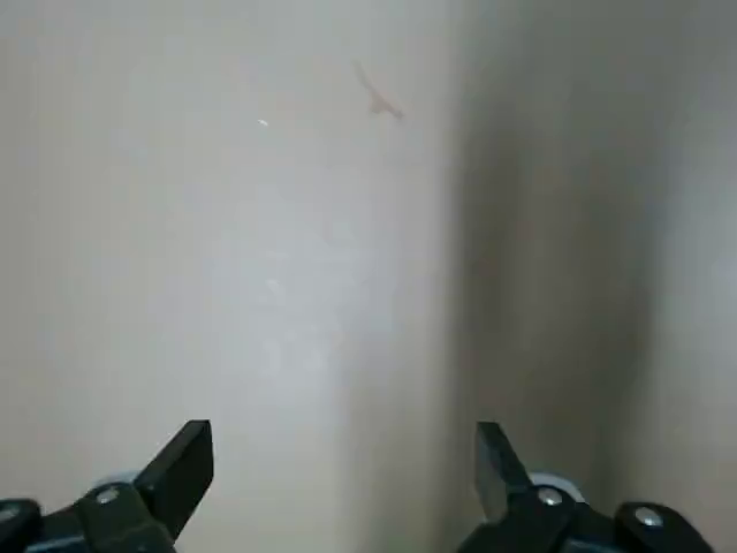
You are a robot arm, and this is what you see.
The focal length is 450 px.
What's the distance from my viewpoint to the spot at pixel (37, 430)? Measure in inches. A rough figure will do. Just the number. 24
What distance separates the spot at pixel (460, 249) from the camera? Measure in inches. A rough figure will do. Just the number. 19
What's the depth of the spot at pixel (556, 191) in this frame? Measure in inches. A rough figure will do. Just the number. 18
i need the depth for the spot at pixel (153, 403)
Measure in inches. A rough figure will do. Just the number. 23
